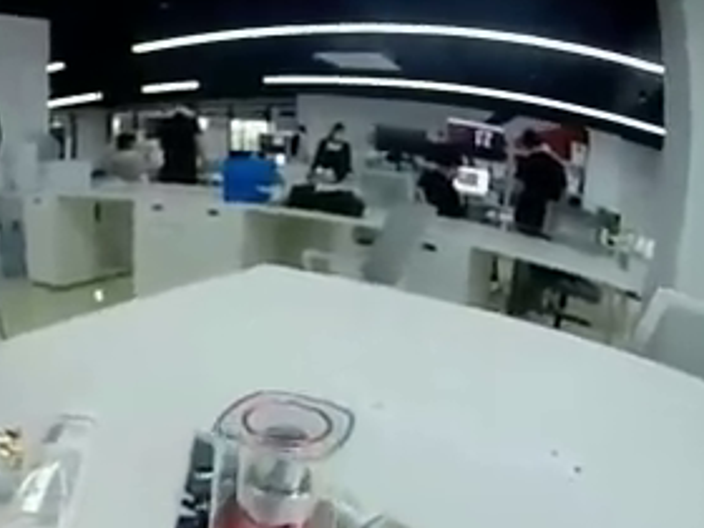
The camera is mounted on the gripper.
The spot at (526, 524) is how far from the camera? [feet] Just the number. Answer: 1.3
Is the spot at (489, 33) nearer the camera than the spot at (368, 408), or is it the reverse? Answer: spot at (368, 408)
How far away does the spot at (182, 33) sit from the point where this was shot? [feet] Just the number. Answer: 15.6
When you look at this picture and think about how far things are from the camera, which would you say is nearer, the spot at (154, 476) or the spot at (458, 119)? Answer: spot at (154, 476)
What's the camera depth reading for the spot at (132, 290)? [feet] Just the number. Answer: 11.4
Calculate the distance from the spot at (489, 33) to the spot at (458, 119). [feet] Just the number. Answer: 3.2
